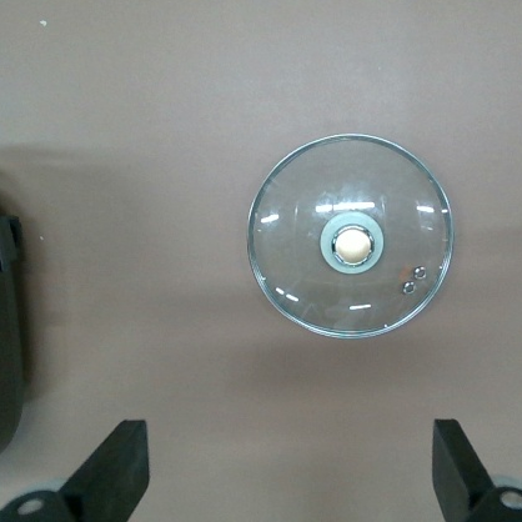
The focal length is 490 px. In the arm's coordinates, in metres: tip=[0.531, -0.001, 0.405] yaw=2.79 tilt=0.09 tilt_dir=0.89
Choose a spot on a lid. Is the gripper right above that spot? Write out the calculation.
Lid: at (352, 232)
Going straight down, the gripper lands at: (322, 246)
Error right in the image ≈ 0.033 m
Error up in the image ≈ 0.016 m
Image right, in the arm's axes = (cos(yaw), sin(yaw)) = (cos(2.79), sin(2.79)) = (-0.939, 0.344)
Image up, in the arm's axes = (-sin(yaw), cos(yaw)) = (-0.344, -0.939)
Move = error right × image right + error up × image up = 0.033 × (-0.939, 0.344) + 0.016 × (-0.344, -0.939) = (-0.036, -0.004) m
New position = tip + move = (0.531, -0.001) + (-0.036, -0.004) = (0.495, -0.005) m
Distance to move = √((-0.036)² + (-0.004)²) = 0.036 m
Lined up (within 0.02 m)? 0.036 ≥ 0.02, so no
